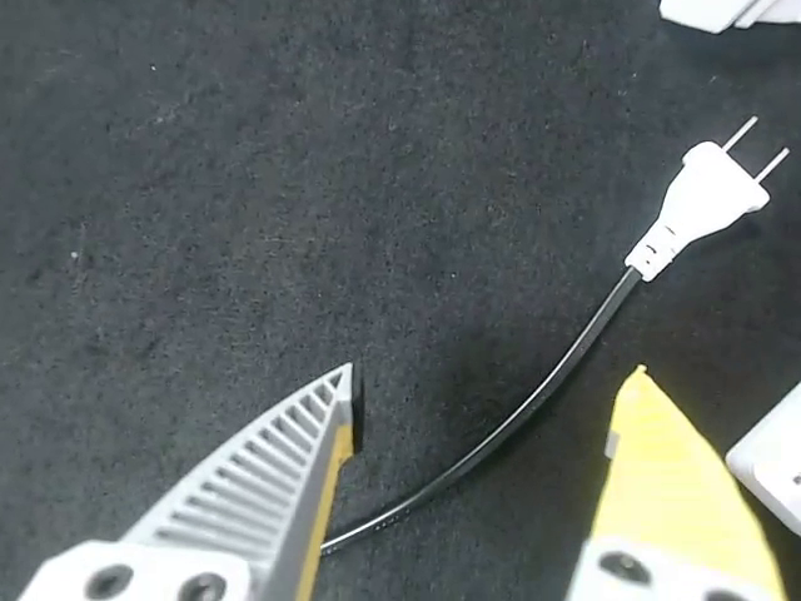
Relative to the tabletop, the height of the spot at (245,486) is 7.7 centimetres.
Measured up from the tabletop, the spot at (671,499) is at 8.4 centimetres.
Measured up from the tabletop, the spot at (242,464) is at 7.2 centimetres.
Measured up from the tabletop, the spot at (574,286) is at 0.0 centimetres.
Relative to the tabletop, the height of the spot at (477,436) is 0.0 centimetres.
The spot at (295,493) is 7.7 centimetres above the tabletop.
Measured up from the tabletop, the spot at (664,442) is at 7.3 centimetres.
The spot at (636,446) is 7.4 centimetres above the tabletop.
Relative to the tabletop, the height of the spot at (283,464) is 7.2 centimetres.
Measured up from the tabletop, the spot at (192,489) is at 7.9 centimetres.
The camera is 16.8 centimetres above the tabletop.
